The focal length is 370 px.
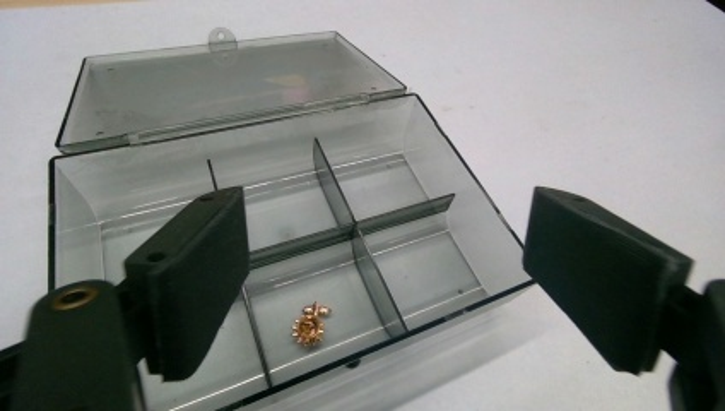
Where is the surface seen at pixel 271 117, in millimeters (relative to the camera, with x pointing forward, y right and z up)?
(194, -48, 46)

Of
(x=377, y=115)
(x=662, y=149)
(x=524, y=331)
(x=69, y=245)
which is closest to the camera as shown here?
(x=69, y=245)

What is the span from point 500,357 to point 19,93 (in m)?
0.32

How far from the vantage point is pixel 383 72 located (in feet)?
0.80

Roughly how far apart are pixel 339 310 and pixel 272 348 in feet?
0.12

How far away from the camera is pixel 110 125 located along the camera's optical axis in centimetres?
18.9

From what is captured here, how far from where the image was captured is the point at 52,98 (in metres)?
0.23

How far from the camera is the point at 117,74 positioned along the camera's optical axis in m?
0.25

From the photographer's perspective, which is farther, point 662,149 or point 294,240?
point 662,149

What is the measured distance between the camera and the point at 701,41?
42.7 centimetres

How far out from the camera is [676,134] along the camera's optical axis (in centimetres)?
31.4

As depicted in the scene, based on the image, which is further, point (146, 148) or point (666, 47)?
point (666, 47)

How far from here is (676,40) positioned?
419 millimetres

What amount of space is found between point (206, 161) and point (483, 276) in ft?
0.53

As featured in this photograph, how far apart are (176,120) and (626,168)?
308mm

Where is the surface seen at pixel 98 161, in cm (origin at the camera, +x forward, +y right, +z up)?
(16.9, -12.1, 2.0)

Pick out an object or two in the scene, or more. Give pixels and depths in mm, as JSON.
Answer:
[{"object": "dividers", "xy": [377, 283], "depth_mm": 177}, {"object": "small gold ornament", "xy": [310, 324], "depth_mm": 176}]

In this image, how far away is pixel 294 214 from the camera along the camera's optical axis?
0.690 feet
